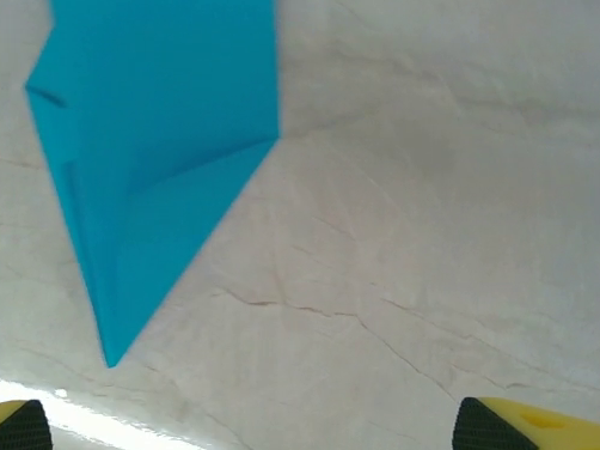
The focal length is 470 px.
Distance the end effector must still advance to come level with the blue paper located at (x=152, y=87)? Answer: 154 millimeters
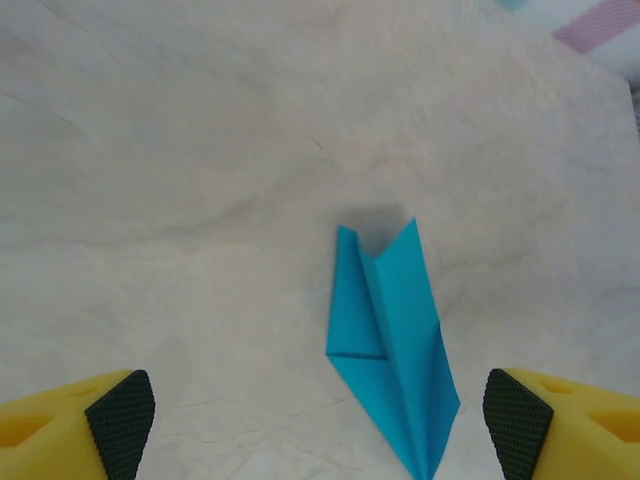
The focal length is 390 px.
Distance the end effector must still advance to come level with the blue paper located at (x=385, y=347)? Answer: 165 millimeters
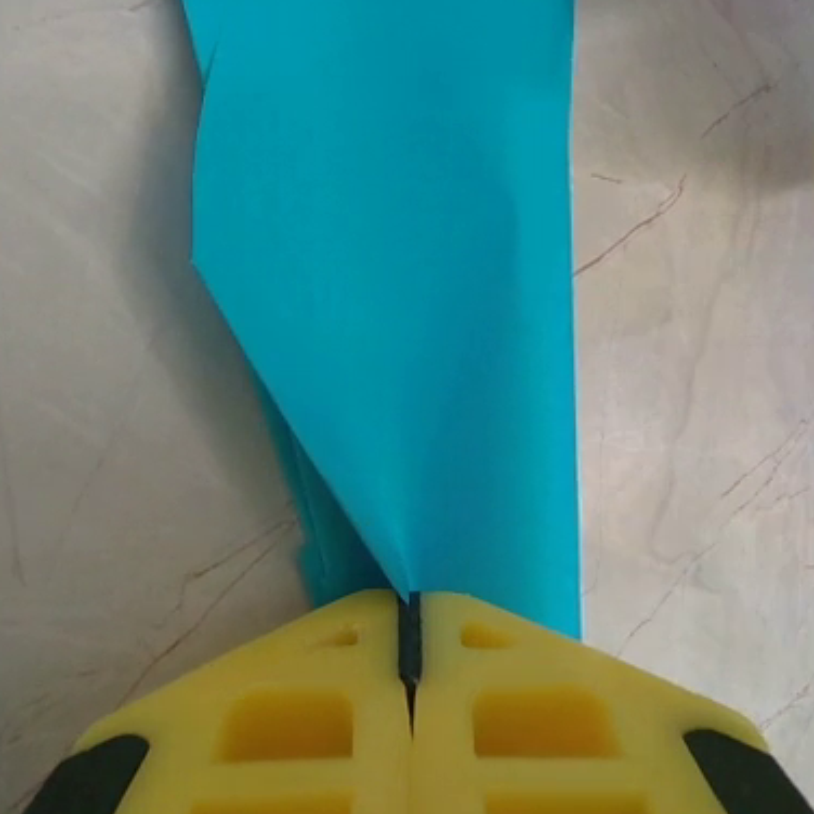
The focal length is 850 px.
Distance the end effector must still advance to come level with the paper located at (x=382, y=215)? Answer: 23 millimeters
